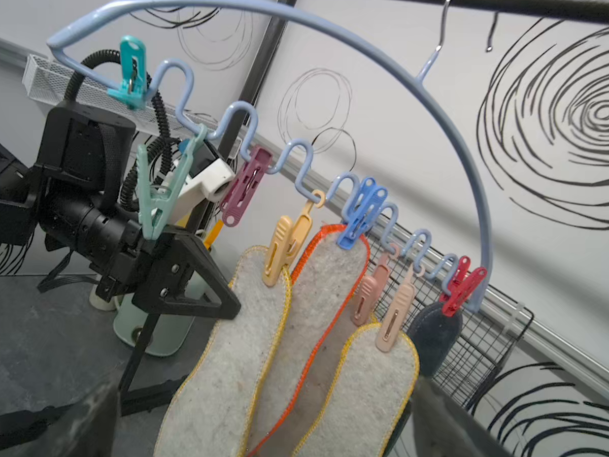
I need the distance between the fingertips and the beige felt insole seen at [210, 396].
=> About 0.205 m.
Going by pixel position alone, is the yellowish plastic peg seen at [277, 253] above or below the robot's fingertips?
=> Above.
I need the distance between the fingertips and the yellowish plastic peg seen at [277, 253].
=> About 0.173 m.
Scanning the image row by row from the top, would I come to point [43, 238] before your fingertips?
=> Yes.
